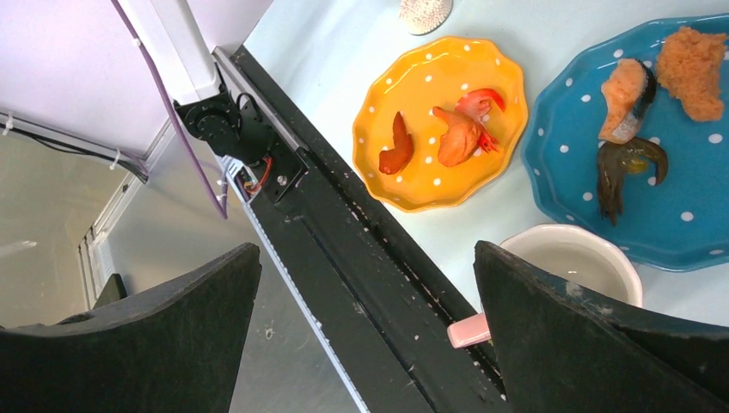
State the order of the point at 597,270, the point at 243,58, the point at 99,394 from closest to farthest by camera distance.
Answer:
the point at 99,394, the point at 597,270, the point at 243,58

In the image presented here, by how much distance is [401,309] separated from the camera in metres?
0.38

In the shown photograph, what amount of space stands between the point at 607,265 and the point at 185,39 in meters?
0.41

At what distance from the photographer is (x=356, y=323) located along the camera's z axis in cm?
40.1

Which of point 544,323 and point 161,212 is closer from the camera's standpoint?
point 544,323

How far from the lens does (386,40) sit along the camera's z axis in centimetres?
48.2

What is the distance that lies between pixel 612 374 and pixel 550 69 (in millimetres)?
356

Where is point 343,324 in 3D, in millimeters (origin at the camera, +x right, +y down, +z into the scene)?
(-27, 129, 409)

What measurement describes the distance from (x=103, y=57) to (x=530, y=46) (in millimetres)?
683

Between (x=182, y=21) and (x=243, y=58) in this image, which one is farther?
(x=243, y=58)

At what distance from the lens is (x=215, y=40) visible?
0.72m

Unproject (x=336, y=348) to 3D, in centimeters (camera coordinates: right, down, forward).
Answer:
(-3.4, 15.5, 40.6)

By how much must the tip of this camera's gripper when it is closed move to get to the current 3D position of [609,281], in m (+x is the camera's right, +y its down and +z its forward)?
(0.141, 0.026, 0.063)

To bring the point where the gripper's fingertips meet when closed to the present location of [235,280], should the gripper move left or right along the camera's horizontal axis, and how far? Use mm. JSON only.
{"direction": "left", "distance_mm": 43}

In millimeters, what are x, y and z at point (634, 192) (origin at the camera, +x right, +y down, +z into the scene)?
(207, -12, 284)

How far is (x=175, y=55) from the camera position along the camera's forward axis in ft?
1.23

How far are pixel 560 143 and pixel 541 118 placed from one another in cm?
2.8

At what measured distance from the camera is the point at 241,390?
470 mm

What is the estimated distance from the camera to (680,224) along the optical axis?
0.27m

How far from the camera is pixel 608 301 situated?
8.6 cm

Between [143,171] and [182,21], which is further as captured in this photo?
[143,171]

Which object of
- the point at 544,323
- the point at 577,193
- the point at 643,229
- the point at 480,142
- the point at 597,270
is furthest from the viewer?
the point at 480,142

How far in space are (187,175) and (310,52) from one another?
0.32 meters

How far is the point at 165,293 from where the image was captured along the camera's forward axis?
9.1cm

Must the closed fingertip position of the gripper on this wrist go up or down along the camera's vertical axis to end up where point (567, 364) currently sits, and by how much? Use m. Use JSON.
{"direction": "down", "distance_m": 0.017}

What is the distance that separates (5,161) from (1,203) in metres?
0.13

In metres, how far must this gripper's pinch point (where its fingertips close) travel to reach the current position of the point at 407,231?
0.26
